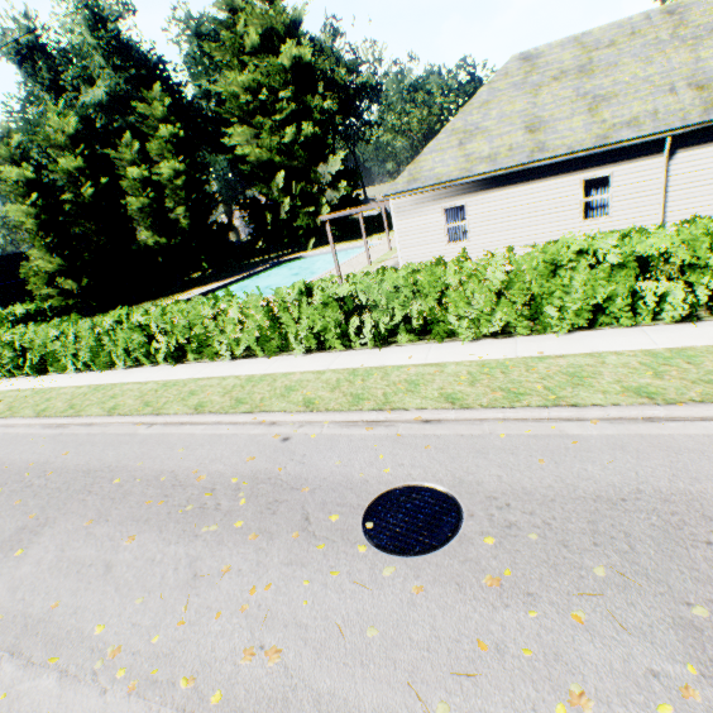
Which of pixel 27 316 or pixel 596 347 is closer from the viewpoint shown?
pixel 596 347

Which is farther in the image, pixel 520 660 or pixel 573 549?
pixel 573 549

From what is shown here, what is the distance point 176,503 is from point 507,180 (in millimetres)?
15731

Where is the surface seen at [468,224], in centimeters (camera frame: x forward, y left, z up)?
(1675, -456, 533)

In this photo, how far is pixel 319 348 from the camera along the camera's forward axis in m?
11.1

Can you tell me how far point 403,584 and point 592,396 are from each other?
4.00m

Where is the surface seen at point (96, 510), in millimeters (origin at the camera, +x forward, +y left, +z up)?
(5941, 3882, -2310)

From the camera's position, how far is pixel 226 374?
33.8 ft

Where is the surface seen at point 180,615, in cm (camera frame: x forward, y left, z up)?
(390, 175, -257)

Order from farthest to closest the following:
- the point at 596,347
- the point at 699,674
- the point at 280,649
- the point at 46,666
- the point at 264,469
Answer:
1. the point at 596,347
2. the point at 264,469
3. the point at 46,666
4. the point at 280,649
5. the point at 699,674

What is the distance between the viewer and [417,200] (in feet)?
55.9

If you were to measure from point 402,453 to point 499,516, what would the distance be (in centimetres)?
174

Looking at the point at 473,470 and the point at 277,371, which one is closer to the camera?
the point at 473,470

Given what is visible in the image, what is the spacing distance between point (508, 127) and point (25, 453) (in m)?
18.8

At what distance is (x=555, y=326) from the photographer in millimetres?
8302

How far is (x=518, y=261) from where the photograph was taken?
321 inches

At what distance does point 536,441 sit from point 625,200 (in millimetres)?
13664

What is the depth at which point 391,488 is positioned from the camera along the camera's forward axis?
5033 mm

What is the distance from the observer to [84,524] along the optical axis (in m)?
5.67

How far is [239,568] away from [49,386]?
483 inches

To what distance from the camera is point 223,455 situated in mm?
6698

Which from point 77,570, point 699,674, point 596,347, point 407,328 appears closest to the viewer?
point 699,674

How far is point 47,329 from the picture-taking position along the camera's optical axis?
13.5 meters
